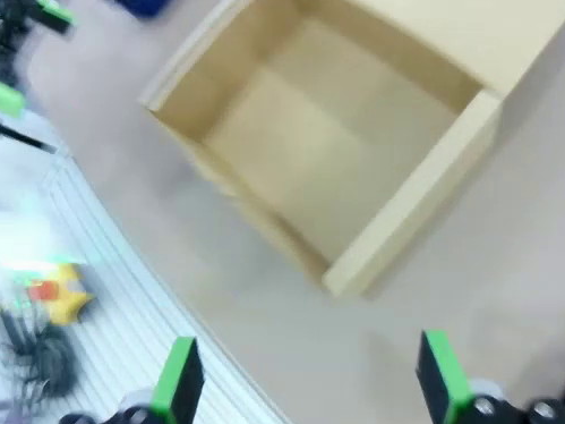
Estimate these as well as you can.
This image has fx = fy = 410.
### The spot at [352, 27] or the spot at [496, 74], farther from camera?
It's the spot at [352, 27].

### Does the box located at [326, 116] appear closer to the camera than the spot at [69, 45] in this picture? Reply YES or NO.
YES

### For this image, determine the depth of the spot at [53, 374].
638 mm, roughly.

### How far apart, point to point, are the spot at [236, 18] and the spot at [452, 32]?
About 190 mm.

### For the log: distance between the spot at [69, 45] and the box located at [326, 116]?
471 mm or so.

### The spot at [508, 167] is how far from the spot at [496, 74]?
approx 99 mm

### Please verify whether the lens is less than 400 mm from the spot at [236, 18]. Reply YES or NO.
YES

